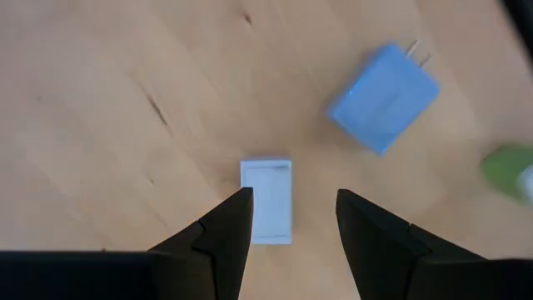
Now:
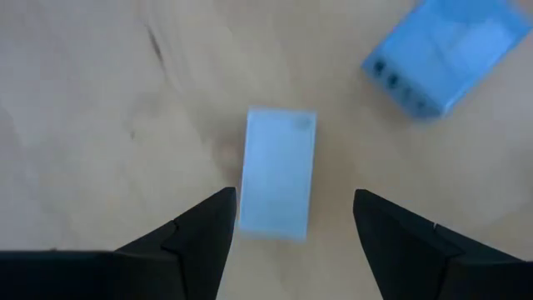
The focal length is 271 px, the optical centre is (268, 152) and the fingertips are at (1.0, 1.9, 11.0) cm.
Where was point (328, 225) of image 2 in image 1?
[307, 230]
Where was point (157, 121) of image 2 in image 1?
[169, 169]
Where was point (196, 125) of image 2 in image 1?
[200, 169]
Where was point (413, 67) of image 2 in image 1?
[358, 126]
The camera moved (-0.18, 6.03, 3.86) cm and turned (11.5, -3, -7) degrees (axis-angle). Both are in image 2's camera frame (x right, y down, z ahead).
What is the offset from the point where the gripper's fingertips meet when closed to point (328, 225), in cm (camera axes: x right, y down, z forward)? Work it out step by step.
In image 1: (307, 230)
Lens distortion: small
Corrected for the turn = (307, 230) rotated by (-11.5, 3, 7) degrees = (311, 300)
Shift in y = 300 − 225 = 75 px
Pixels from centre = 300 − 152 = 148 px
Depth = (focal length × move down − pixels from centre × move ahead) ÷ shift = (271 × 6.03 − 148 × 3.86) ÷ 75 = (1634.13 − 571.28) ÷ 75 = 1062.85 ÷ 75 = 14.2 cm
Right of the camera = (x − centre x) × depth ÷ focal length = (328 − 268) × 14.2 ÷ 271 = 3.1 cm
Down from the camera = (y − centre y) × depth ÷ focal length = (225 − 152) × 14.2 ÷ 271 = 3.8 cm
Offset = (right, down, depth) − fingertips = (3.1, 3.8, 14.2) − (1.0, 1.9, 11.0) = (2.1, 1.9, 3.2) cm
Between the fingers? no
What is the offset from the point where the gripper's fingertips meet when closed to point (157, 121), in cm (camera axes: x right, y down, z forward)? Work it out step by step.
In image 1: (169, 169)
Lens distortion: small
Corrected for the turn = (169, 169) rotated by (-11.5, 3, 7) degrees = (178, 212)
Shift in y = 212 − 121 = 91 px
Pixels from centre = 212 − 152 = 60 px
Depth = (focal length × move down − pixels from centre × move ahead) ÷ shift = (271 × 6.03 − 60 × 3.86) ÷ 91 = (1634.13 − 231.6) ÷ 91 = 1402.53 ÷ 91 = 15.4 cm
Right of the camera = (x − centre x) × depth ÷ focal length = (157 − 268) × 15.4 ÷ 271 = -6.3 cm
Down from the camera = (y − centre y) × depth ÷ focal length = (121 − 152) × 15.4 ÷ 271 = -1.8 cm
Offset = (right, down, depth) − fingertips = (-6.3, -1.8, 15.4) − (1.0, 1.9, 11.0) = (-7.3, -3.7, 4.4) cm
Between the fingers? no
